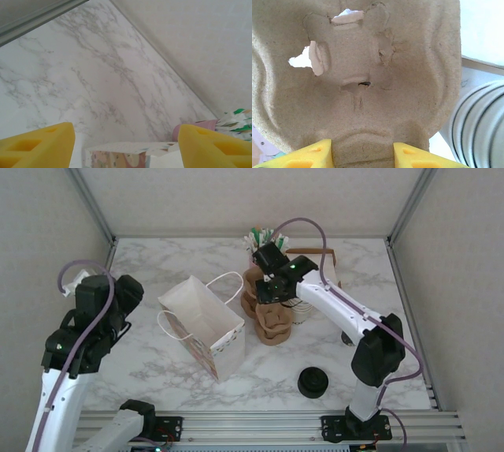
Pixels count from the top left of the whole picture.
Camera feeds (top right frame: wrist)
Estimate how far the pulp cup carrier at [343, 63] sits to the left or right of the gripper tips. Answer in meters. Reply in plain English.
The sideways correction needed to align the end effector with the pulp cup carrier at [343, 63] is 0.013 m to the left.
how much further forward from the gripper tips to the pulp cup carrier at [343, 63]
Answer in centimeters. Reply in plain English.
Projected onto the approach axis, the distance from the fingertips to the pulp cup carrier at [343, 63] comes to 4.6 cm.
